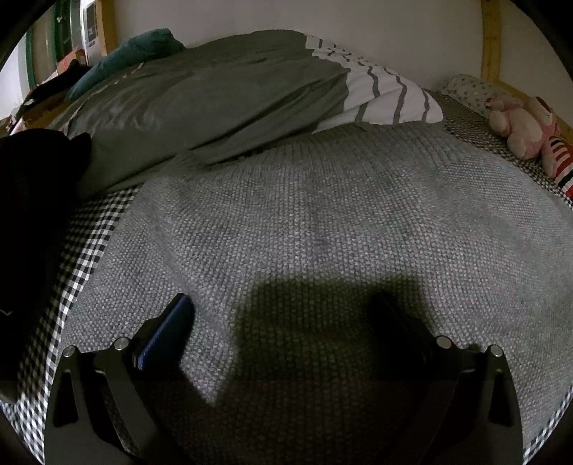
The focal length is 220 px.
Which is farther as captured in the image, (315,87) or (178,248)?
(315,87)

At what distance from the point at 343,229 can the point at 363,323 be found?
2.21 inches

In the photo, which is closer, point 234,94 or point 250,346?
point 250,346

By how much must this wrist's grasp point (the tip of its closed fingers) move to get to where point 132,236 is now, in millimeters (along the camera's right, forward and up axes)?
(-109, 2, 36)

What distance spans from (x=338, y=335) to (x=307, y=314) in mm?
18

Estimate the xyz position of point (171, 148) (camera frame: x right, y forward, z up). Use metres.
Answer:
(-0.139, 0.230, 0.111)

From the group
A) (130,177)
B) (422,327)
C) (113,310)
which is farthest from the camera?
(130,177)

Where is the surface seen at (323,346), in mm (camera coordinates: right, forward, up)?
(17, 89, -47)

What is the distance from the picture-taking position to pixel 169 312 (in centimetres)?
8.7

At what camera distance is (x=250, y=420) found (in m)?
0.061

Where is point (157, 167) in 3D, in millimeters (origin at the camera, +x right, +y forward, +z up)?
(-160, 236, 90)

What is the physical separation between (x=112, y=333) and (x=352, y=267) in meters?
0.143

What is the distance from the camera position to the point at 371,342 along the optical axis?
9.2 cm

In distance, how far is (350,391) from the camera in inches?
2.74

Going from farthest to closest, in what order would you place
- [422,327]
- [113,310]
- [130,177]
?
[130,177] → [113,310] → [422,327]

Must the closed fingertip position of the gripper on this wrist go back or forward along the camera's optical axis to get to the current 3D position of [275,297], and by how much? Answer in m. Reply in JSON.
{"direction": "back", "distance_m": 0.023}

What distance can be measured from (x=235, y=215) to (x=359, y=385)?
11.8cm

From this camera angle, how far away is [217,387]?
7.6 cm

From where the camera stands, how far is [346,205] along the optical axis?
0.139 meters

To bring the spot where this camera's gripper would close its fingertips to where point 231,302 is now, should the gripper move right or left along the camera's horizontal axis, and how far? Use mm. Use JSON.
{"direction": "left", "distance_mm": 26}

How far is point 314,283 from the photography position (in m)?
0.111

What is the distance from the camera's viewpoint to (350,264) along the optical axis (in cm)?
11.7

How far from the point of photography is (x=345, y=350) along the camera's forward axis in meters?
0.088

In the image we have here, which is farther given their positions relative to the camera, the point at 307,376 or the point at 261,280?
the point at 261,280

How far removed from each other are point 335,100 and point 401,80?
150 mm

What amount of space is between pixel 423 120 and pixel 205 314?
1.254 ft

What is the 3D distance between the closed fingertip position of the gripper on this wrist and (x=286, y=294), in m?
0.024
